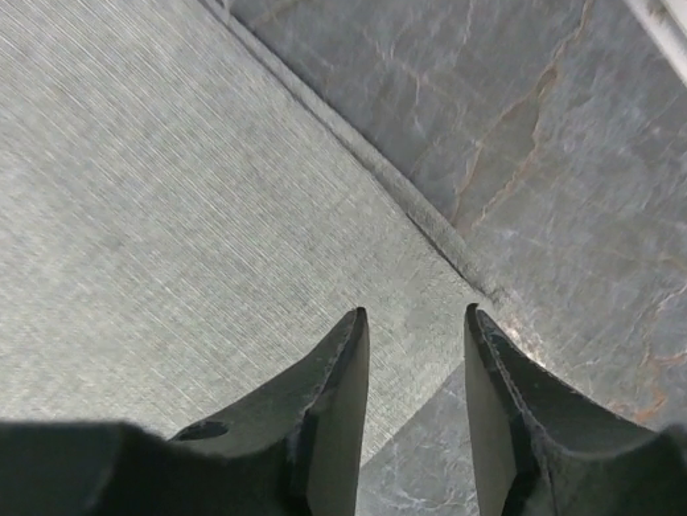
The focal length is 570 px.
Depth of the point at (16,135) from the viewer (millimeters)? 211 millimeters.
Please report the distance between the lens and the point at (149,99). Measure in millimeters. 206 millimeters.
Find the distance between the point at (675,229) and the camera. Measure in millimeters. 197 millimeters.
Depth to the point at (443,130), please. Measure in millimeters. 199 millimeters.
Can you tell how far the point at (570,189) is from the camera (millimeters)? 198 millimeters.
depth from camera for the point at (152,180)
Measure in millimeters. 209 millimeters.
